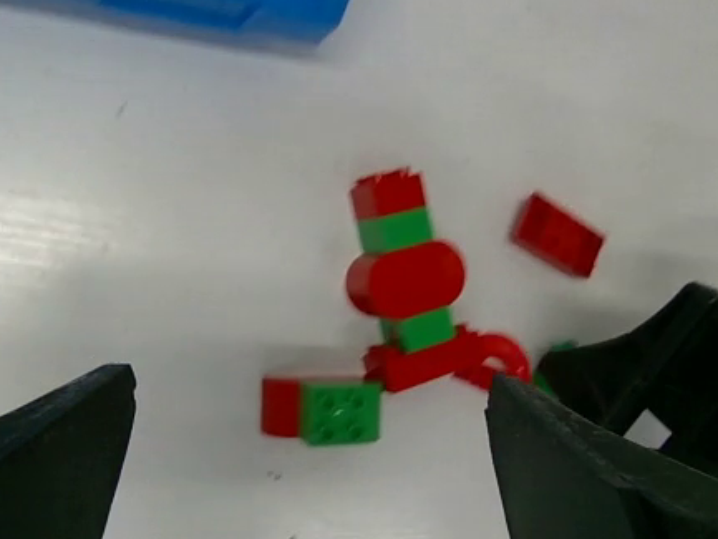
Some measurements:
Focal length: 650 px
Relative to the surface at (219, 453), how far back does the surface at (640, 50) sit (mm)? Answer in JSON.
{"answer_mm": 127}
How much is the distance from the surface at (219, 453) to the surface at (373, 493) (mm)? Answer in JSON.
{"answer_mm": 100}
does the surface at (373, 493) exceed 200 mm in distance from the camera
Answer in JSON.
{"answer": true}
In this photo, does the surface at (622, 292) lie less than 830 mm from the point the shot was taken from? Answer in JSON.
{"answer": true}
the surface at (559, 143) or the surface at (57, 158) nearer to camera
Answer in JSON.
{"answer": "surface at (57, 158)"}
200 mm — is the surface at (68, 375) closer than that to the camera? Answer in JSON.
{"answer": false}
